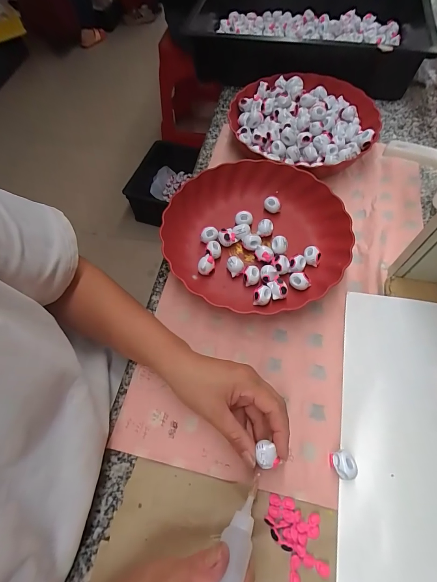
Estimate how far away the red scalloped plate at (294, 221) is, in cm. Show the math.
Endpoints: (160, 237), (354, 237)
Actual size ≈ 27.4 cm
Size in the image = 354 - 160 = 194 px
Focal length ≈ 300 px
Depth = focal length × actual size / size in the image = 300 × 27.4 / 194 = 42.4 cm
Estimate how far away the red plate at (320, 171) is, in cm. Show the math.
Endpoints: (232, 99), (375, 142)
Actual size ≈ 25.7 cm
Size in the image = √((375 - 232)² + (142 - 99)²) = 149 px
Depth = focal length × actual size / size in the image = 300 × 25.7 / 149 = 51.7 cm
